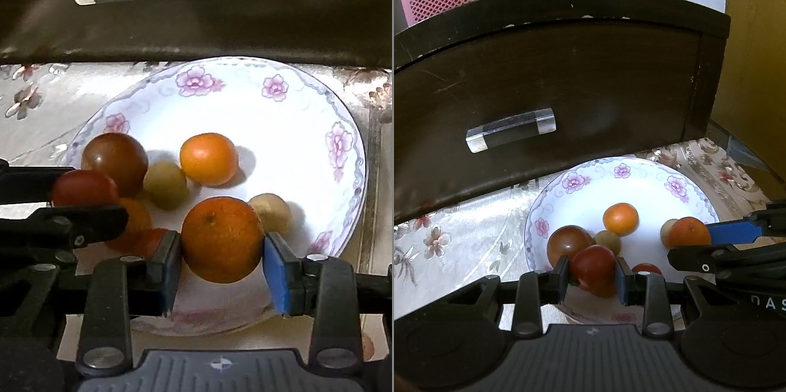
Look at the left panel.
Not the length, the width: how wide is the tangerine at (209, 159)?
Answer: 34 mm
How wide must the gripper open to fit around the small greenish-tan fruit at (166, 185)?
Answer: 29 mm
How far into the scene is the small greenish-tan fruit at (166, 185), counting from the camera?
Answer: 223 mm
